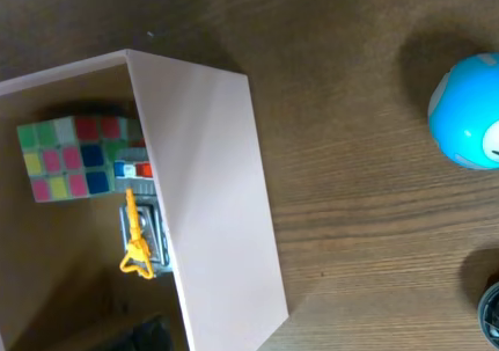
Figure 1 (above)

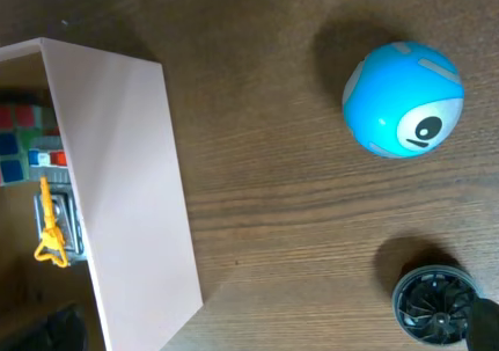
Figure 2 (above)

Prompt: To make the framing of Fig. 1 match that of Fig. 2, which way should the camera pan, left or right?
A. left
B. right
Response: B.

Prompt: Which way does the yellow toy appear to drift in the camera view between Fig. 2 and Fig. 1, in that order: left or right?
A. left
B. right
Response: B.

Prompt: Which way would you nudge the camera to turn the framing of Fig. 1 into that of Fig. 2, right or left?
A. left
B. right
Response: B.

